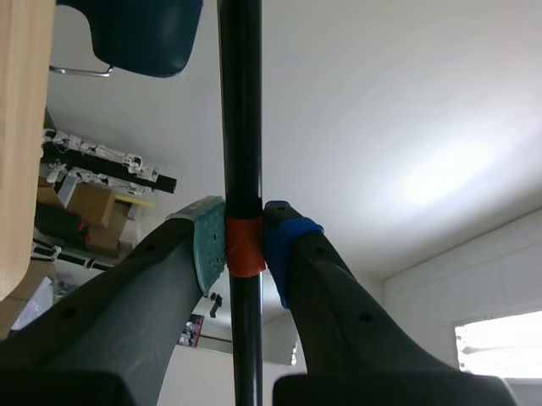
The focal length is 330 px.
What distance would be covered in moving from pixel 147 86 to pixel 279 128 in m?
0.599

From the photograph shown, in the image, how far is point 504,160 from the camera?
1.423 meters

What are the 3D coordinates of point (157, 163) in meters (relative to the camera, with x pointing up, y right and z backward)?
(0.217, -0.687, -1.906)

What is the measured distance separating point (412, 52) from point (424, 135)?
0.407 meters

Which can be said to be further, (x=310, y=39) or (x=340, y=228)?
(x=340, y=228)

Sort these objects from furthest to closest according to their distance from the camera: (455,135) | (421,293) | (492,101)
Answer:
(421,293) → (455,135) → (492,101)

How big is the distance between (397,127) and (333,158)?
350mm

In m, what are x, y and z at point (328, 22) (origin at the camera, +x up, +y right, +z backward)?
(0.583, 0.168, -1.071)

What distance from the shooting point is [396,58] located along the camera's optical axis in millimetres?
1134

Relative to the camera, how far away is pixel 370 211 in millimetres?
1952

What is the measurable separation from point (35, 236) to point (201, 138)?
4.095ft

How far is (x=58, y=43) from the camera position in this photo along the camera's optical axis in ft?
4.324

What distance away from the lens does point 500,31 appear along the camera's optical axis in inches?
39.43

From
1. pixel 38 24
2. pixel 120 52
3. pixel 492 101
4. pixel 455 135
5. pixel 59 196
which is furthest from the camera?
pixel 59 196

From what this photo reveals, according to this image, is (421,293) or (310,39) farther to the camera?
(421,293)

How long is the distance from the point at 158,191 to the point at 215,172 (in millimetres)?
547

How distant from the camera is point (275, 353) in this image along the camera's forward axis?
7.989 feet

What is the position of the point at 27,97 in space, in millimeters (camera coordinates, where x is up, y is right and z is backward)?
(129, -308, -405)

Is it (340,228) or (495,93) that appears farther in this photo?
(340,228)

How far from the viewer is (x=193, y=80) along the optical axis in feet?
4.420

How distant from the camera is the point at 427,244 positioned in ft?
7.078

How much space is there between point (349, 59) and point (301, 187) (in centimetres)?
84.5

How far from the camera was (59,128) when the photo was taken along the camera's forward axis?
179.6 cm
